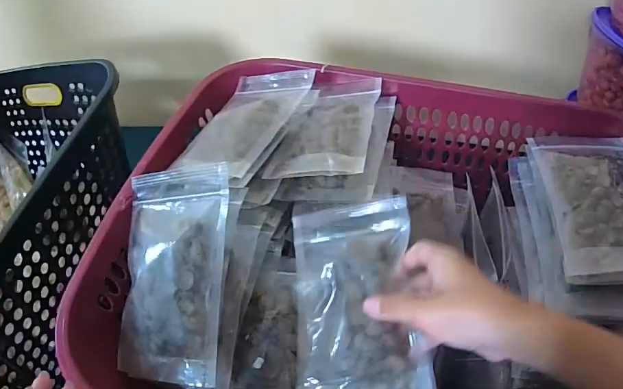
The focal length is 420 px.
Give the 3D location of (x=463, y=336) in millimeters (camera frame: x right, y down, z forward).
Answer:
(91, 82, 228)

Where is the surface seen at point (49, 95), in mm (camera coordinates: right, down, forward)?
(-426, -175, 582)

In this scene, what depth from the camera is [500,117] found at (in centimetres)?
46.5

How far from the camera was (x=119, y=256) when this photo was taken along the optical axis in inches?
12.97

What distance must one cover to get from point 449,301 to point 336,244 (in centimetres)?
11.9

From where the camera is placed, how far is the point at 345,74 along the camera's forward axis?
1.580ft

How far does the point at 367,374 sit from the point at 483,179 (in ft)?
1.123

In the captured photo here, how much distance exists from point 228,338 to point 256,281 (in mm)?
64

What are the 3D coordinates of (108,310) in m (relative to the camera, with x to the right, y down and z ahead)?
(-0.169, 0.094, 0.310)

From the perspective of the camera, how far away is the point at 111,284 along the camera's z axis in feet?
1.048

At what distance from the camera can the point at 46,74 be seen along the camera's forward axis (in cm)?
57.5

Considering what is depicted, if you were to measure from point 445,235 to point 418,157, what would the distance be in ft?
0.423

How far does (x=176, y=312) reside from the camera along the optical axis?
0.948 feet

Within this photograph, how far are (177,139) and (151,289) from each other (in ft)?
0.550

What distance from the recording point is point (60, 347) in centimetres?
24.8

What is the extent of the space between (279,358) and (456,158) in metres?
0.341

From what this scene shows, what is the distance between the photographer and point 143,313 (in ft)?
0.969

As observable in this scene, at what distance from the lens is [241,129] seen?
394 mm
